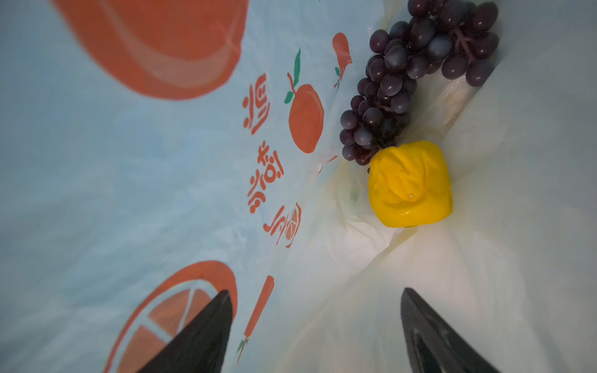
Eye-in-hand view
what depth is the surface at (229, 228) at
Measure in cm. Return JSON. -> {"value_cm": 16.0}
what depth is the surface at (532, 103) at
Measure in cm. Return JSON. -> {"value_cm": 15.3}
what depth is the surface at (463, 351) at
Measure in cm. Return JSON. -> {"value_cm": 6.1}
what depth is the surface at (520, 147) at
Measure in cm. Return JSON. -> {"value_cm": 16.2}
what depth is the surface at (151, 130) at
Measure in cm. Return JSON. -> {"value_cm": 9.7}
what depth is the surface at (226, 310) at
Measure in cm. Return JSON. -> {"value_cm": 8.8}
